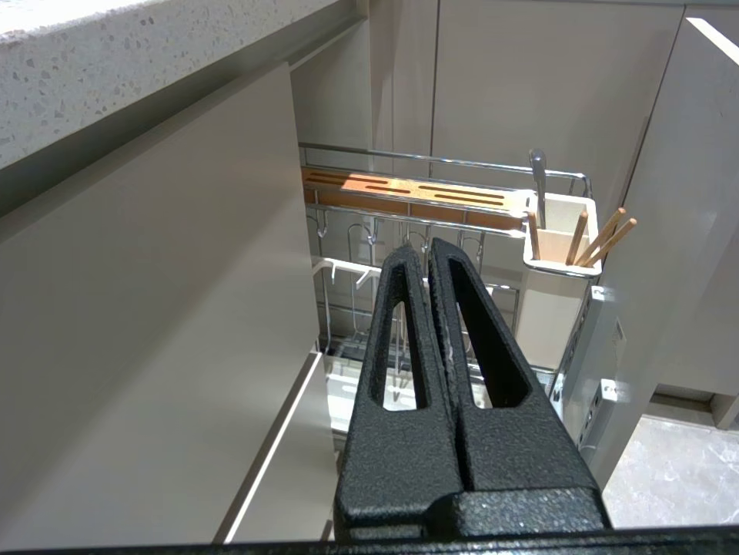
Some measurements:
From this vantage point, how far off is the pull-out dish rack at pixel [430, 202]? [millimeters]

628mm

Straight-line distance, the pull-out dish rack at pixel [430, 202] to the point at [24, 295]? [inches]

19.0in

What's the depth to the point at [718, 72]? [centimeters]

44.9cm

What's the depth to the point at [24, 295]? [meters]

0.211m

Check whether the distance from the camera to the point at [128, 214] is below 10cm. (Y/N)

N

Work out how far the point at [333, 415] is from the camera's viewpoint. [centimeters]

83.7cm

